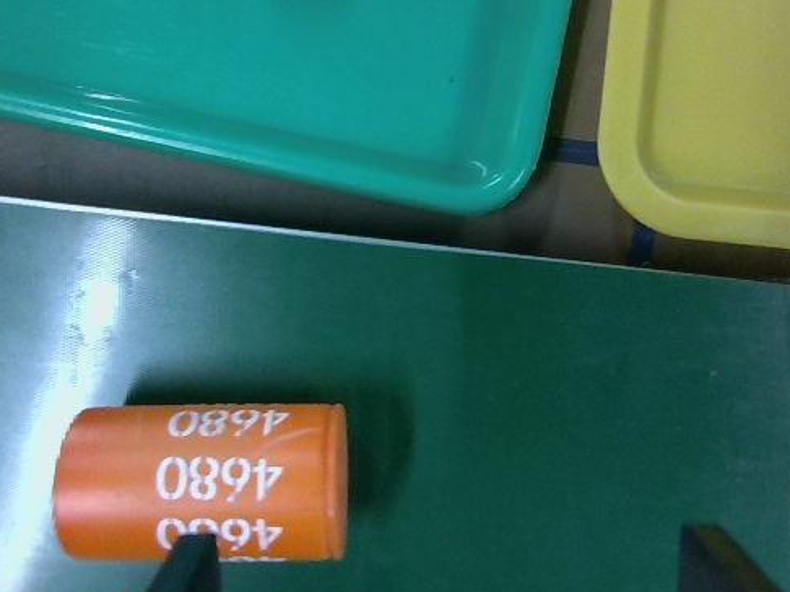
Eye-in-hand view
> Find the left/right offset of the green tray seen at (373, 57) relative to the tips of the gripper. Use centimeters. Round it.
left 2 cm
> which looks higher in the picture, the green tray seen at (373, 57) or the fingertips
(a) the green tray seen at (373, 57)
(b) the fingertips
a
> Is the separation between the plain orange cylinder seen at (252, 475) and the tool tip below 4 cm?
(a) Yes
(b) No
b
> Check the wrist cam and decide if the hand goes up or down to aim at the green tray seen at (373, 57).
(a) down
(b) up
b
